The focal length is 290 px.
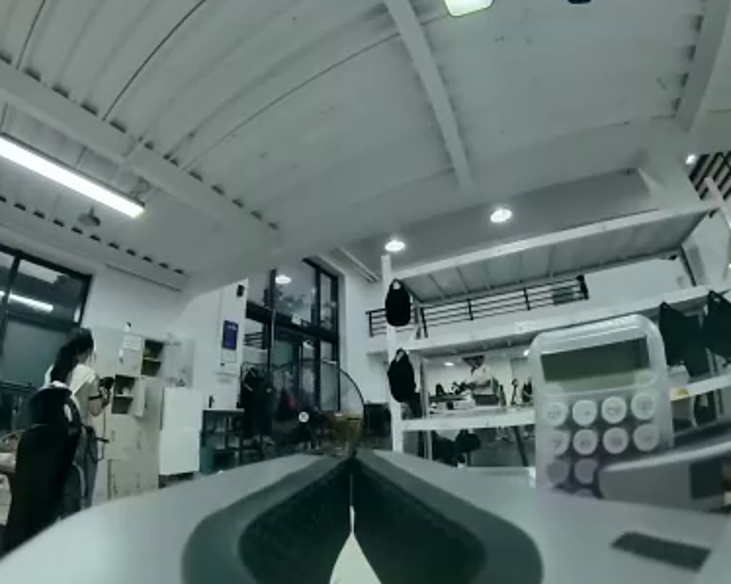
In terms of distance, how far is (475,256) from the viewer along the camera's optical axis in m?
1.53

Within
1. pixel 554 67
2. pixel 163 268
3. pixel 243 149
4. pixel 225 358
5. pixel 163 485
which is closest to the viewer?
pixel 554 67

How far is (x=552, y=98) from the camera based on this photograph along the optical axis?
1.64 m

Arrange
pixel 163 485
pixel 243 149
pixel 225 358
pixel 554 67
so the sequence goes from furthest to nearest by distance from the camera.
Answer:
1. pixel 225 358
2. pixel 163 485
3. pixel 243 149
4. pixel 554 67

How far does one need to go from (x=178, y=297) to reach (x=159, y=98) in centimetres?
289.0

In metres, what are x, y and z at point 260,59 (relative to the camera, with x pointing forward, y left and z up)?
(1.367, 0.563, 1.312)

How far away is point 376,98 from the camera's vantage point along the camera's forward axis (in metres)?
1.69

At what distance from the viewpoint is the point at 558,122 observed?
1812mm

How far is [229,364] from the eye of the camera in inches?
163.00

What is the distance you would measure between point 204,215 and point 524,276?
2801 millimetres

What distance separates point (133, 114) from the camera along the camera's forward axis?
147.7 centimetres

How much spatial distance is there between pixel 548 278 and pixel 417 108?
143.7 centimetres

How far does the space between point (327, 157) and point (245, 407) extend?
3.63m

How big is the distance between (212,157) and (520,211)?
5637mm

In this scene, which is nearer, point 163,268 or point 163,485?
point 163,485

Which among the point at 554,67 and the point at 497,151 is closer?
the point at 554,67

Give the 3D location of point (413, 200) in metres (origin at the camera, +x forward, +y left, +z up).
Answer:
(2.454, -0.408, 0.782)

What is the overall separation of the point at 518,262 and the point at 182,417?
366.4 centimetres

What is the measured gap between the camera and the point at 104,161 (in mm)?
1745

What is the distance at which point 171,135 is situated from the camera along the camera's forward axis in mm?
1711

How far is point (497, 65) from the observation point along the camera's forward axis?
1464 millimetres

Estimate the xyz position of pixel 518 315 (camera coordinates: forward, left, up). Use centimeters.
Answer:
(707.3, -391.1, -56.1)

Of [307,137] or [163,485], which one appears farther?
[163,485]
